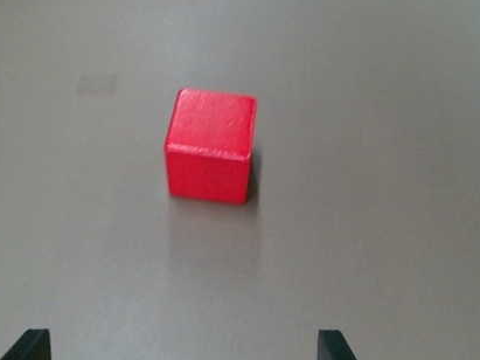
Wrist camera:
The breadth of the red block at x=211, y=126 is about 4.8 centimetres.
